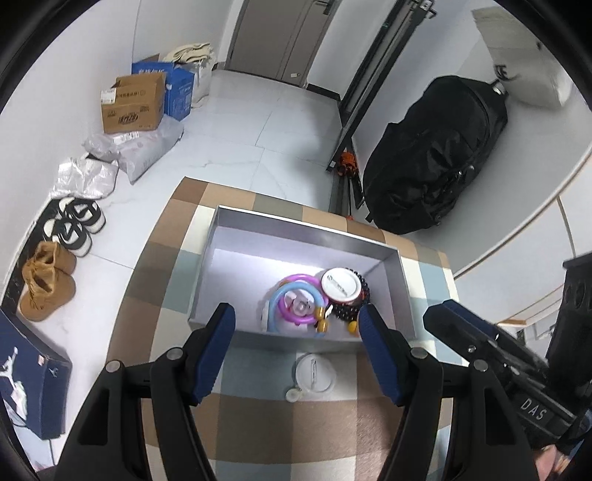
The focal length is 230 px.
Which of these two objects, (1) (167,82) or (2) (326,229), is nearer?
(2) (326,229)

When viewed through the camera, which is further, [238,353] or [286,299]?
[286,299]

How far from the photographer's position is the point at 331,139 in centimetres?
134.6

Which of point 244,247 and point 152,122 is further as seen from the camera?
point 152,122

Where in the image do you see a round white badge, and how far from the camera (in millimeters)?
(340, 286), 217 millimeters

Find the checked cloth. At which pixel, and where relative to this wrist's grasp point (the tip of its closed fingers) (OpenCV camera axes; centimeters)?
(296, 426), offset (0.1, 11.5, 2.5)

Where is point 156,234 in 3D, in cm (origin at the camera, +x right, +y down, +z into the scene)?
(-14.5, -1.9, 20.7)

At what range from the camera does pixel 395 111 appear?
2.695ft

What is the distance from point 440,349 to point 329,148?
1.279 m

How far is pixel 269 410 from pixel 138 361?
0.387 ft

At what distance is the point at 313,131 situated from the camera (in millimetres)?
1335

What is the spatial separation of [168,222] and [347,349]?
0.716 feet

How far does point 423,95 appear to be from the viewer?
0.403 meters

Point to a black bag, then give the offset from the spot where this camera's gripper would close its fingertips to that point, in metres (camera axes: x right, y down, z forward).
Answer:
[436, 155], offset (0.283, -0.228, 0.233)

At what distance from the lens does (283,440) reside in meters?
0.144

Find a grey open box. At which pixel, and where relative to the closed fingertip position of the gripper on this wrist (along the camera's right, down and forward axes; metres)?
[229, 241], offset (-0.062, -0.045, 0.082)

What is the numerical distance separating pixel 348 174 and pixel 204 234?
0.996m

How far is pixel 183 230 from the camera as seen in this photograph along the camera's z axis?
0.221m

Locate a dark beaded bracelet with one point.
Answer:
(347, 311)

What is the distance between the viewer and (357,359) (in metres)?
0.208

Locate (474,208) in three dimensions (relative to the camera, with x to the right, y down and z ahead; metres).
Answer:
(0.406, -0.099, 0.393)

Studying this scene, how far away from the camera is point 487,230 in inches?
13.81
